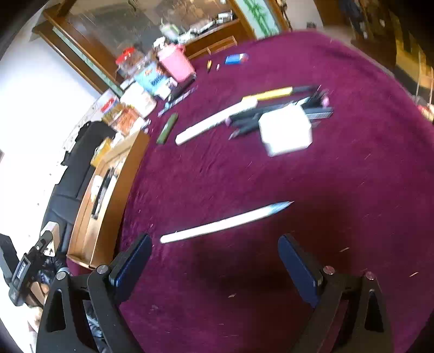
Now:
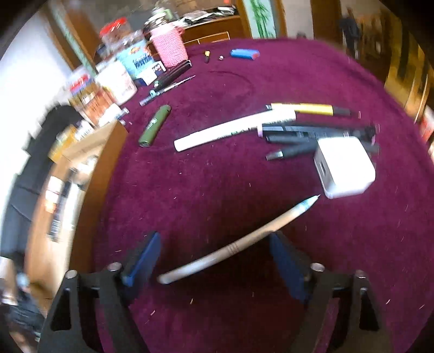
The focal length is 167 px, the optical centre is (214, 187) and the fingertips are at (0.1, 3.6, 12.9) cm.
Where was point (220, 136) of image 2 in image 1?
[204, 129]
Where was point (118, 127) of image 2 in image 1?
[141, 134]
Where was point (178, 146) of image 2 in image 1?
[177, 140]
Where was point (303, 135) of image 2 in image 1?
[258, 115]
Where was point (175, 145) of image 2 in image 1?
[176, 140]
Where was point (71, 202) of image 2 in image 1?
[109, 189]
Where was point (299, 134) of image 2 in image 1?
[256, 115]
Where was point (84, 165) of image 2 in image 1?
[118, 164]
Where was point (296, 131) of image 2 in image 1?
[255, 113]
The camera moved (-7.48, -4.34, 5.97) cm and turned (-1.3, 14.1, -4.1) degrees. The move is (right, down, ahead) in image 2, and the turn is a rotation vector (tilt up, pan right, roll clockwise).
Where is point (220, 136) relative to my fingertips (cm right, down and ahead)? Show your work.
Same point in image 1: (204, 129)
Lens distortion: small
With the camera's turn undone = (204, 129) rotated by (1.3, -14.1, 4.1) degrees = (166, 120)
Disparity in x = 166 - 220 = -54 px
Pixels from centre = 166 - 214 = -48 px
Depth = (focal length * move right - pixels from centre * move ahead) / disparity = (167 * (-7.48) - (-48) * 5.97) / (-54) = (-1249.16 - (-286.56)) / (-54) = -962.6 / (-54) = 17.8 cm
Right of the camera = (x - centre x) * depth / focal length = (220 - 214) * 17.8 / 167 = 0.6 cm
Down from the camera = (y - centre y) * depth / focal length = (136 - 187) * 17.8 / 167 = -5.4 cm
From the fingertips = (right, down, depth) - fingertips = (0.6, -5.4, 17.8) - (0.1, 3.6, 12.9) = (0.5, -9.0, 4.9) cm
Between the fingers? no
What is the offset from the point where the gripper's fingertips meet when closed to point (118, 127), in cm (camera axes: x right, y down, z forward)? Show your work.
Same point in image 1: (141, 134)
Lens distortion: too large to triangulate
Estimated depth: about 21.9 cm
Right of the camera: about -15.1 cm
Down from the camera: about -9.3 cm
From the fingertips = (right, down, depth) - fingertips = (-15.1, -9.3, 21.9) - (0.1, 3.6, 12.9) = (-15.2, -12.9, 9.0) cm
Between the fingers? no
